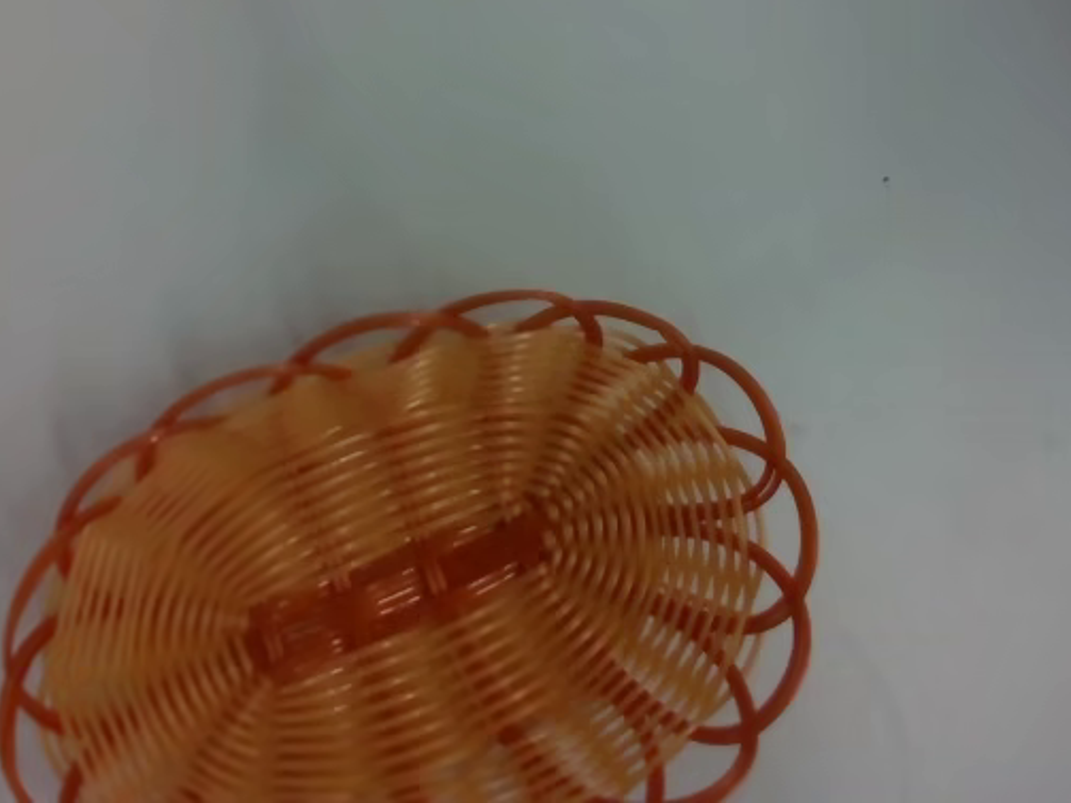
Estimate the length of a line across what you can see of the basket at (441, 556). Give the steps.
Physical span ≈ 18.0 cm
Opposite edges: (43, 547), (814, 547)
Span in the image = 814 - 43 = 771 px
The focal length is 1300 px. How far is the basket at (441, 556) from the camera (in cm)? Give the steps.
Depth = focal length * physical span / span in the image = 1300 * 18.0 / 771 = 30.4 cm
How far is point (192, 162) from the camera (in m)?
0.301
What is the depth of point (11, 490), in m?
0.304
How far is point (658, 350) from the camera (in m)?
0.304
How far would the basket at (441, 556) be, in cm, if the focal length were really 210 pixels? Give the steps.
Depth = focal length * physical span / span in the image = 210 * 18.0 / 771 = 4.9 cm
